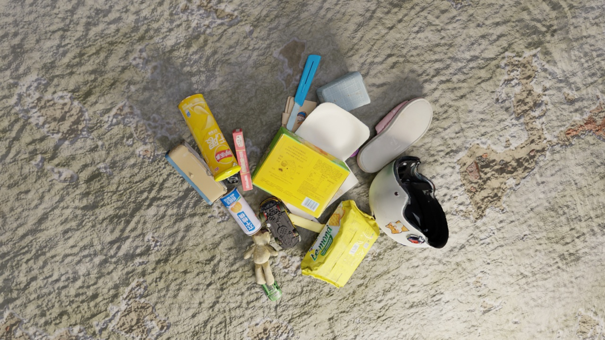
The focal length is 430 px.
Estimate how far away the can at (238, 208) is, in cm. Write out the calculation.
Edge pixels: (227, 193), (256, 232)
Real span ≈ 13.0 cm
Span in the image = √((256 − 227)² + (232 − 193)²) = 49 px
Distance from the camera = focal length × real span ÷ span in the image = 430 × 13.0 ÷ 49 = 114.1 cm
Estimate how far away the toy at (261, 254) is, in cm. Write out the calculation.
Edge pixels: (252, 235), (273, 283)
Real span ≈ 14.5 cm
Span in the image = √((273 − 252)² + (283 − 235)²) = 52 px
Distance from the camera = focal length × real span ÷ span in the image = 430 × 14.5 ÷ 52 = 119.9 cm
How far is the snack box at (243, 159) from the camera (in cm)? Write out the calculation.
Edge pixels: (236, 129), (248, 190)
Real span ≈ 16.3 cm
Span in the image = √((248 − 236)² + (190 − 129)²) = 62 px
Distance from the camera = focal length × real span ÷ span in the image = 430 × 16.3 ÷ 62 = 113.0 cm
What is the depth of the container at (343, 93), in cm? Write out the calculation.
Edge pixels: (320, 102), (365, 85)
Real span ≈ 12.9 cm
Span in the image = √((365 − 320)² + (102 − 85)²) = 48 px
Distance from the camera = focal length × real span ÷ span in the image = 430 × 12.9 ÷ 48 = 115.6 cm
